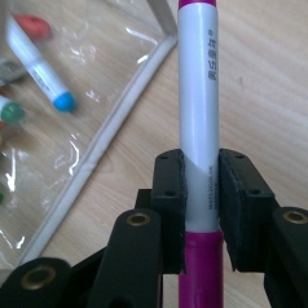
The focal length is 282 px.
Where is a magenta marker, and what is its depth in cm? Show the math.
Pixel: (197, 127)
Endpoints: (183, 152), (218, 152)
Size in pixels = 218 - 183 = 35 px
True size ≈ 1.2 cm
Depth = focal length × true size / size in pixels = 282 × 1.2 / 35 = 9.7 cm
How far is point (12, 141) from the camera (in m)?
0.206
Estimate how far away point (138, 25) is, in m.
0.209
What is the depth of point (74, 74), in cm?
20.9
